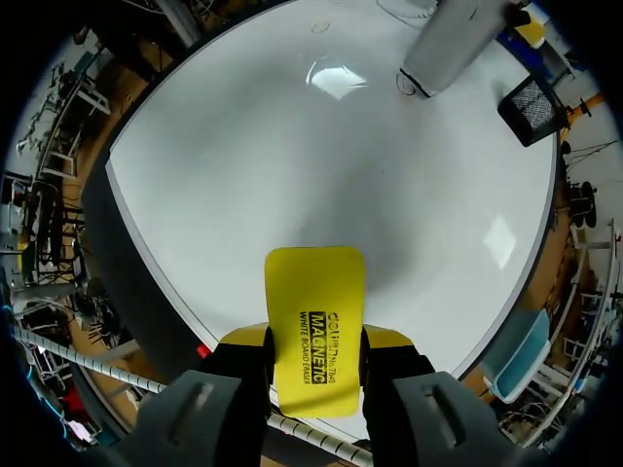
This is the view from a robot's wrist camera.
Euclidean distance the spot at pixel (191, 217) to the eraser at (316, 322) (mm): 157
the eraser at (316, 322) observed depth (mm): 90
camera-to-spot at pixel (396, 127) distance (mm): 166
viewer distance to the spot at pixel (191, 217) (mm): 171
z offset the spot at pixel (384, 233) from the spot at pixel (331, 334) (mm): 73
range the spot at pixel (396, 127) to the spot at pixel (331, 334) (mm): 184
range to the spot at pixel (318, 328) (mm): 90
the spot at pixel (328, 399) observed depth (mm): 88
